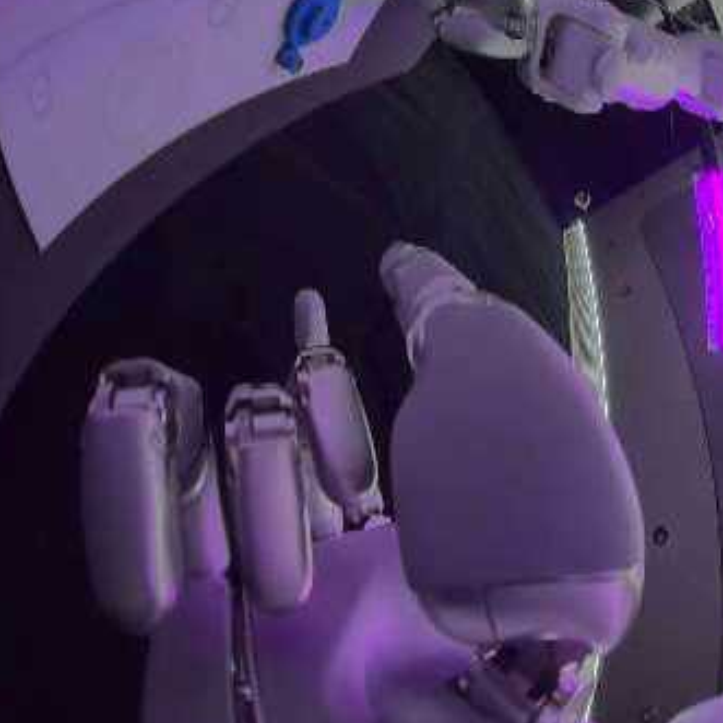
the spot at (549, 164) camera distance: 7 ft
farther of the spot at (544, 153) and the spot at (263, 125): the spot at (544, 153)
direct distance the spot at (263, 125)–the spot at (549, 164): 10 ft
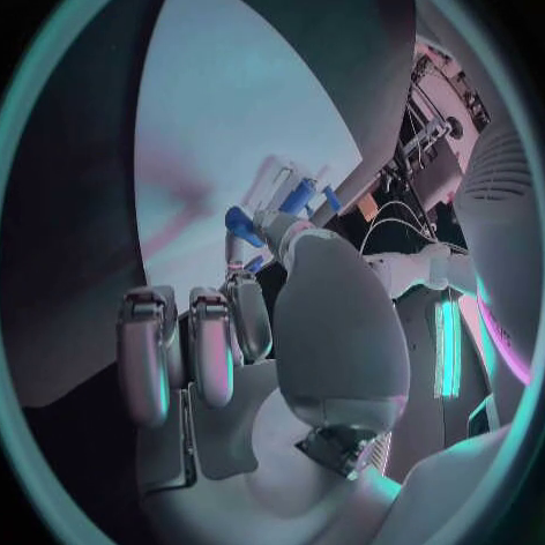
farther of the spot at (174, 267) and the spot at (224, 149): the spot at (174, 267)
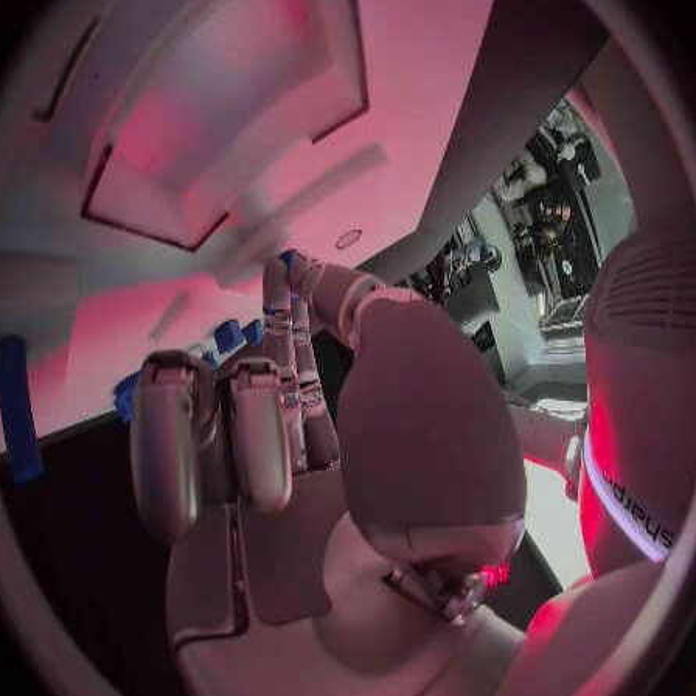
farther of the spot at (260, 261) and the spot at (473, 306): the spot at (473, 306)
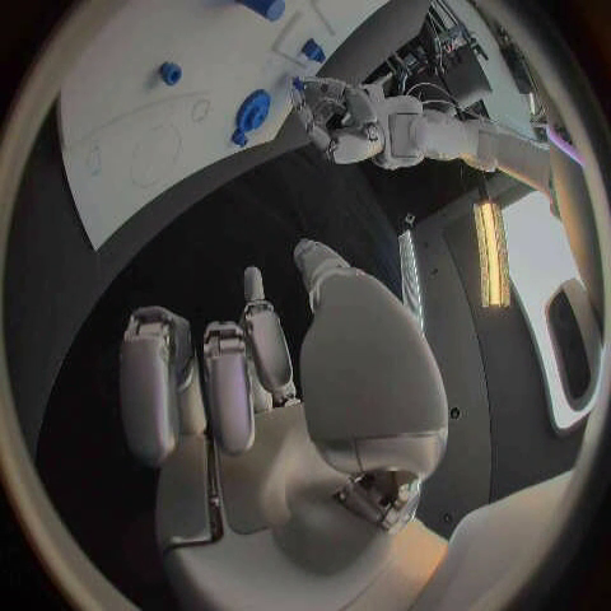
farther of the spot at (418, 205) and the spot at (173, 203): the spot at (418, 205)
